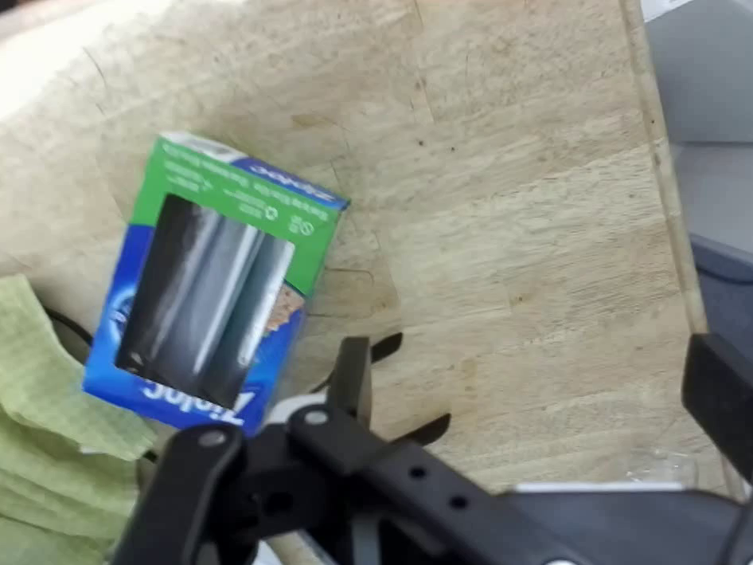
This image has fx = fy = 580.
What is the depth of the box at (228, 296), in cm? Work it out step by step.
Actual span ~ 12.6 cm
Endpoints: (120, 256), (301, 324)
Apparent span = sqrt((301 - 120)**2 + (324 - 256)**2) = 193 px
Depth = focal length * actual span / apparent span = 580 * 12.6 / 193 = 37.9 cm
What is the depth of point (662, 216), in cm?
46.8
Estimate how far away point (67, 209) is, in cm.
46.1
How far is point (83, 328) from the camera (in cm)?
48.7
